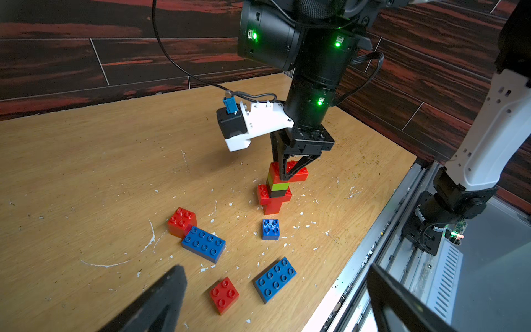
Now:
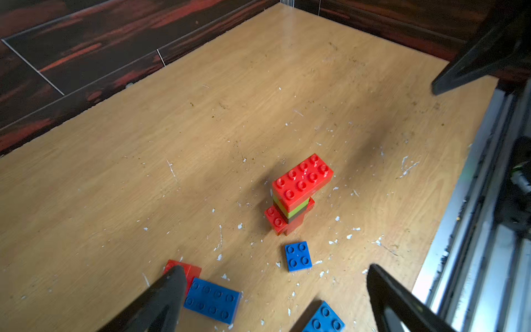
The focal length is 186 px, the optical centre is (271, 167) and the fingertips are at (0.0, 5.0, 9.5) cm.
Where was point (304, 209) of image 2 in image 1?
[283, 194]
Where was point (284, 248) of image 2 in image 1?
[261, 222]
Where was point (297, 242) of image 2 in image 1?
[272, 219]
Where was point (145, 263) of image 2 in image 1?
[152, 213]
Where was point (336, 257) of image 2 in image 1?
[297, 236]
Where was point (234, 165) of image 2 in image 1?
[232, 165]
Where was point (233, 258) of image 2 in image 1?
[222, 223]
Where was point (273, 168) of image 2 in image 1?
[261, 173]
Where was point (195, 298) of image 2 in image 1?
[193, 238]
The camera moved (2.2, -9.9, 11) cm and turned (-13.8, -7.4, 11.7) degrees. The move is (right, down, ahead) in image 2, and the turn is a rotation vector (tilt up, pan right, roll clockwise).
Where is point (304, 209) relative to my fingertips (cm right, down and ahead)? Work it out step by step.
Match in image 1: (283, 194)
Lens distortion: small
Corrected for the turn = (283, 194) rotated by (13.8, 7.4, -11.7) degrees = (308, 144)
Disparity in y = 144 - 209 = -65 px
Pixels from centre = 144 - 167 = -23 px
Depth = (focal length × move down - pixels from centre × move ahead) / disparity = (186 × (-9.9) - (-23) × 11) / (-65) = (-1841.4 - (-253)) / (-65) = -1588.4 / (-65) = 24.4 cm
Right of the camera ≈ 4.4 cm
Down from the camera ≈ 5.2 cm
From the fingertips = (right, down, depth) - fingertips = (4.4, 5.2, 24.4) - (0.0, 5.0, 9.5) = (4.4, 0.2, 14.9) cm
Is that point where the fingertips would close? no
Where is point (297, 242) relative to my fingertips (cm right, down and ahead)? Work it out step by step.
Match in image 1: (272, 219)
Lens distortion: small
Corrected for the turn = (272, 219) rotated by (13.8, 7.4, -11.7) degrees = (301, 170)
Disparity in y = 170 - 242 = -72 px
Pixels from centre = 170 - 167 = 3 px
Depth = (focal length × move down - pixels from centre × move ahead) / disparity = (186 × (-9.9) - 3 × 11) / (-72) = (-1841.4 - 33) / (-72) = -1874.4 / (-72) = 26.0 cm
Right of the camera ≈ 3.7 cm
Down from the camera ≈ 9.9 cm
From the fingertips = (right, down, depth) - fingertips = (3.7, 9.9, 26.0) - (0.0, 5.0, 9.5) = (3.7, 4.9, 16.5) cm
Is that point where the fingertips would close? no
